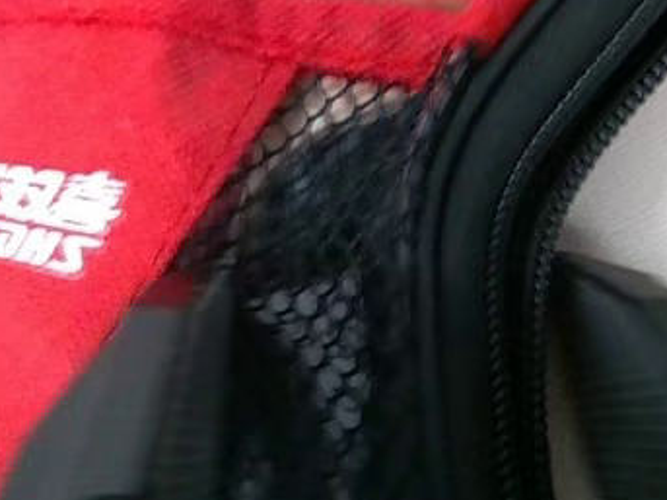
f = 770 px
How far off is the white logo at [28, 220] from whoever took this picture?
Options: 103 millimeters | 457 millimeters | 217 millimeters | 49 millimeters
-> 103 millimeters
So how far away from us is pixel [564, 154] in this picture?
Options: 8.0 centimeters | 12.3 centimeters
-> 8.0 centimeters
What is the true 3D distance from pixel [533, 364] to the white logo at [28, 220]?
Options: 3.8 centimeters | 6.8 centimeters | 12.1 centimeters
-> 6.8 centimeters
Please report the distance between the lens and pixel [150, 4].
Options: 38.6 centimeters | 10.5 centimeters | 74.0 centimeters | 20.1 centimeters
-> 10.5 centimeters
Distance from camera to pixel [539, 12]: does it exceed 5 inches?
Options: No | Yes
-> No
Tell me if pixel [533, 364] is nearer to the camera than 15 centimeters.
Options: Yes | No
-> Yes
